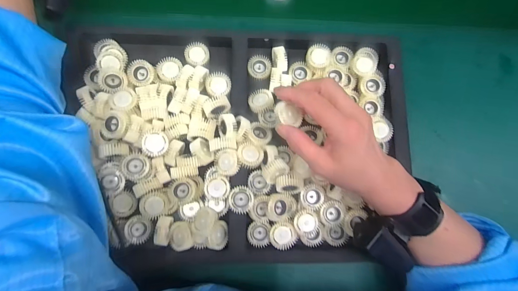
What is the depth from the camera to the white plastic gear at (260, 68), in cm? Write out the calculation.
Edge pixels: (259, 54), (259, 79)
Real size across the view ~ 3.4 cm
Apparent size = 79 - 54 = 25 px
Focal length ~ 270 px
Distance = focal length * real size / apparent size = 270 * 3.4 / 25 = 36.7 cm
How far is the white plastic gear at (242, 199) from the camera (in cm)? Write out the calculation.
Edge pixels: (240, 185), (240, 214)
Real size across the view ~ 3.3 cm
Apparent size = 214 - 185 = 29 px
Distance = focal length * real size / apparent size = 270 * 3.3 / 29 = 30.7 cm
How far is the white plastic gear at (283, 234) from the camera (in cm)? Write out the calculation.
Edge pixels: (283, 221), (283, 250)
Real size across the view ~ 3.4 cm
Apparent size = 250 - 221 = 29 px
Distance = focal length * real size / apparent size = 270 * 3.4 / 29 = 31.7 cm
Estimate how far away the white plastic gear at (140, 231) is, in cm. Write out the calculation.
Edge pixels: (138, 214), (138, 244)
Real size across the view ~ 3.5 cm
Apparent size = 244 - 214 = 30 px
Distance = focal length * real size / apparent size = 270 * 3.5 / 30 = 31.5 cm
